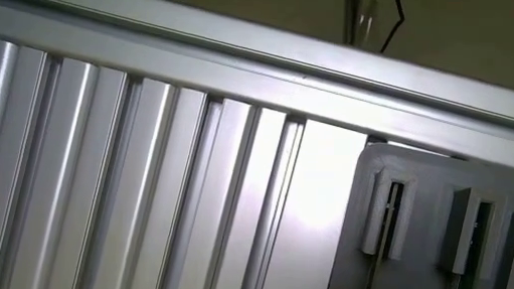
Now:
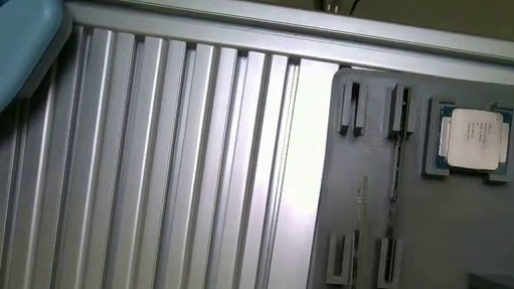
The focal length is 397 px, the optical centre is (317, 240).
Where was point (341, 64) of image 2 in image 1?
[371, 135]
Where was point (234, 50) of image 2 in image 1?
[203, 94]
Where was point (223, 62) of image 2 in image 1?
[184, 109]
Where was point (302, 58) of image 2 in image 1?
[309, 119]
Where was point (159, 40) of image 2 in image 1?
[85, 65]
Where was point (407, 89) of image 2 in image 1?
[487, 204]
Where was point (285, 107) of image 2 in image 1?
[274, 193]
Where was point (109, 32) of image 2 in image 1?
[7, 44]
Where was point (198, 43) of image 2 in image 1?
[146, 77]
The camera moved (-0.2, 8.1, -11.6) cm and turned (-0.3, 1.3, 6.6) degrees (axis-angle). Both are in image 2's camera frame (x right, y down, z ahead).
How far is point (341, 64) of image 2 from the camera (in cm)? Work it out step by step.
Match in image 1: (371, 135)
Lens distortion: small
With the camera's turn undone = (371, 135) rotated by (0.3, -1.3, -6.6) degrees = (349, 128)
Disparity in y = 128 − 64 = 64 px
Pixels from centre = 128 − 240 = -112 px
Depth = (focal length × move down − pixels from centre × move ahead) ÷ disparity = (397 × 8.1 − (-112) × (-11.6)) ÷ 64 = (3215.7 − 1299.2) ÷ 64 = 1916.5 ÷ 64 = 29.9 cm
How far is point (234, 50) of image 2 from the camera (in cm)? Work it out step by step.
Match in image 1: (203, 94)
Lens distortion: small
With the camera's turn undone = (203, 94) rotated by (0.3, -1.3, -6.6) degrees = (177, 105)
Disparity in x = 177 − 234 = -57 px
Pixels from centre = 177 − 317 = -140 px
Depth = (focal length × move right − pixels from centre × move ahead) ÷ disparity = (397 × (-0.2) − (-140) × (-11.6)) ÷ (-57) = (-79.4 − 1624) ÷ (-57) = -1703.4 ÷ (-57) = 29.9 cm
